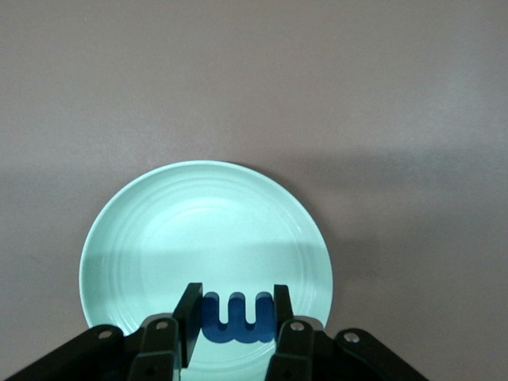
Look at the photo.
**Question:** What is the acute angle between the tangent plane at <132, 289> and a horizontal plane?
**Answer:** 14 degrees

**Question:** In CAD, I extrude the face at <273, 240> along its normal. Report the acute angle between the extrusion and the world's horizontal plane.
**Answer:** 83 degrees

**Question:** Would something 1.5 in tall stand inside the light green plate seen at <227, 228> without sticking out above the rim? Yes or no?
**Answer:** no

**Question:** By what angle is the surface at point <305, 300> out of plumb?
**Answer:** 52 degrees

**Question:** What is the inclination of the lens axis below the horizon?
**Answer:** 85 degrees

